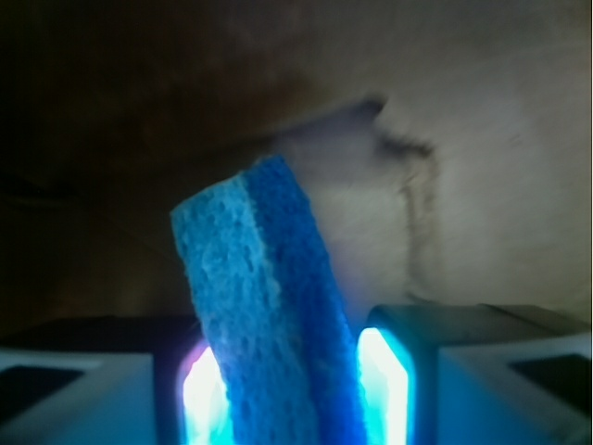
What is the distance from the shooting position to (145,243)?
8.2 centimetres

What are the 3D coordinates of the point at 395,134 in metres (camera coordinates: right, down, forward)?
(0.027, -0.022, 0.072)

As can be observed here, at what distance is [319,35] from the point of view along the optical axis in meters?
0.071

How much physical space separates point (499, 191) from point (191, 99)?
77 mm

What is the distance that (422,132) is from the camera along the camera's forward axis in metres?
0.073

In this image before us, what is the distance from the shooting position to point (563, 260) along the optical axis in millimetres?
65

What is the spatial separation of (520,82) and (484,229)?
3.8cm

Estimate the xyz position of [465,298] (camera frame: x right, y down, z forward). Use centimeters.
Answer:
(4.2, 1.6, 6.9)

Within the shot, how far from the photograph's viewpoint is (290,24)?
0.069 meters

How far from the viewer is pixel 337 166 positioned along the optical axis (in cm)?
7.4

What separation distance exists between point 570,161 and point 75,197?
4.97 inches

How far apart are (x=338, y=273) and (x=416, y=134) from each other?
38 millimetres

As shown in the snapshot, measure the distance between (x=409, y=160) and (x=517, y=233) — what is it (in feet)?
0.099

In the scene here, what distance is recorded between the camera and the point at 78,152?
7.2cm

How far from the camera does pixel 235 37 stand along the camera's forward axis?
0.069 metres

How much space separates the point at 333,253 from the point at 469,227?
0.106ft

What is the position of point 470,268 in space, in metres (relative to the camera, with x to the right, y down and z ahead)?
(0.044, 0.010, 0.069)

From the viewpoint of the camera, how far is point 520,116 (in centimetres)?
6.9
